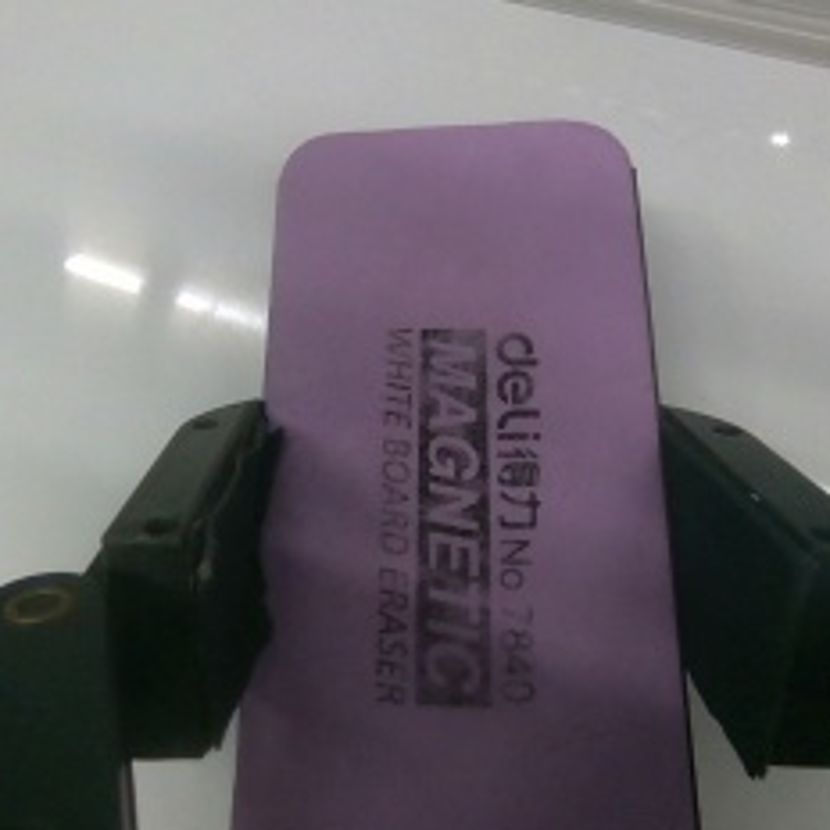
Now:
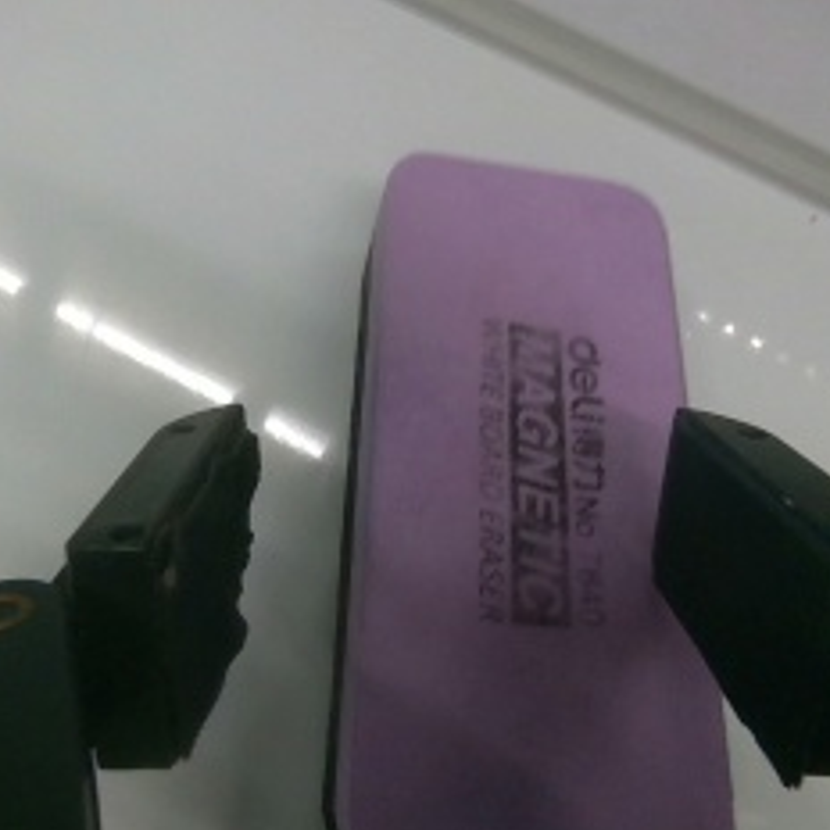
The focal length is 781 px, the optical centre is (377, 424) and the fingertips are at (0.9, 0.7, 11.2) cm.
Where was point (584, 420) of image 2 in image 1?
[515, 439]
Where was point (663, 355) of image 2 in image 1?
[625, 339]
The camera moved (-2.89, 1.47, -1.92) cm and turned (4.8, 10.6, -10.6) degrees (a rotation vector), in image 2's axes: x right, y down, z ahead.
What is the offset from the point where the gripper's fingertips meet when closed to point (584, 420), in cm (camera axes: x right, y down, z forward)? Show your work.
In image 1: (515, 439)
Lens distortion: small
Corrected for the turn = (515, 439) rotated by (-4.8, -10.6, 10.6) degrees = (359, 516)
Disparity in x = 359 − 584 = -225 px
Pixels from centre = 359 − 377 = -18 px
Depth = (focal length × move right − pixels from centre × move ahead) / disparity = (781 × (-2.89) − (-18) × (-1.92)) / (-225) = (-2257.09 − 34.56) / (-225) = -2291.65 / (-225) = 10.2 cm
Right of the camera = (x − centre x) × depth / focal length = (584 − 377) × 10.2 / 781 = 2.7 cm
Down from the camera = (y − centre y) × depth / focal length = (420 − 424) × 10.2 / 781 = -0.1 cm
Offset = (right, down, depth) − fingertips = (2.7, -0.1, 10.2) − (0.9, 0.7, 11.2) = (1.8, -0.8, -1.0) cm
Between the fingers? maybe
